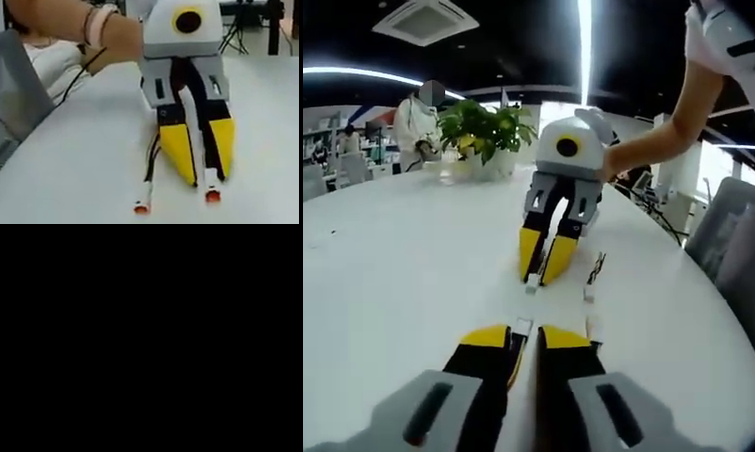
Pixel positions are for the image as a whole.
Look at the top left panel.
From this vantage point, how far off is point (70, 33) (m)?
0.324
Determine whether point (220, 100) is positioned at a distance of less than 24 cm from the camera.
Yes
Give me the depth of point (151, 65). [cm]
22.2
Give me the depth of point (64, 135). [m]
0.280
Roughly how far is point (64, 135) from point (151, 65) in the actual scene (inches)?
5.6
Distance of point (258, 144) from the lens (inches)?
7.7
